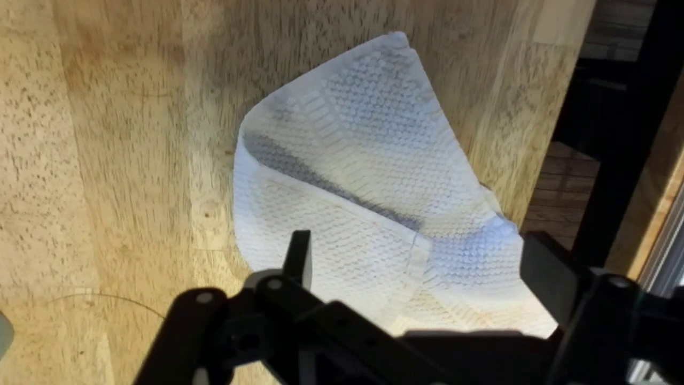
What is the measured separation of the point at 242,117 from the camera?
236 mm

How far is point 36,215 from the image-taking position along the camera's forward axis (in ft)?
0.819

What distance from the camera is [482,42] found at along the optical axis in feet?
0.748

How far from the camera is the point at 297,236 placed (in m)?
0.148

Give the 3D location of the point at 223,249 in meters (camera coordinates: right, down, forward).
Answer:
(-0.084, 0.037, 0.271)

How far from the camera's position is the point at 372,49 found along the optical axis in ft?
0.733

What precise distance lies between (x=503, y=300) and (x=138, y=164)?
0.850 ft

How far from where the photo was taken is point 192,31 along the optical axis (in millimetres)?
215

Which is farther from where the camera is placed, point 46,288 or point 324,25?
point 46,288

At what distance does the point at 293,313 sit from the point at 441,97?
0.181 meters

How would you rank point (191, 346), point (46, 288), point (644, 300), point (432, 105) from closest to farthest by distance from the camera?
point (191, 346)
point (644, 300)
point (432, 105)
point (46, 288)

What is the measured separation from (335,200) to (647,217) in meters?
0.295

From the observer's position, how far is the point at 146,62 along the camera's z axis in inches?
8.62

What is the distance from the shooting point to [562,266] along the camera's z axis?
13.0 cm

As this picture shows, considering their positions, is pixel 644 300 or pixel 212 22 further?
pixel 212 22

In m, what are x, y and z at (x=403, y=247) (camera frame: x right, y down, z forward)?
(0.038, 0.034, 0.256)

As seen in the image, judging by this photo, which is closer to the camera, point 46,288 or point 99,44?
point 99,44

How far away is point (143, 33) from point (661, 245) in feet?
1.411

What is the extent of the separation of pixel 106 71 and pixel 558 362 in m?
0.248

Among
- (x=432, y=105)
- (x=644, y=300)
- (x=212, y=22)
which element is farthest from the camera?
(x=432, y=105)

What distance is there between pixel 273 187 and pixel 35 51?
5.79 inches

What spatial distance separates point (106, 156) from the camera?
0.238 metres

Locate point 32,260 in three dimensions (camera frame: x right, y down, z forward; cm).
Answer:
(-20.9, 4.4, 26.2)
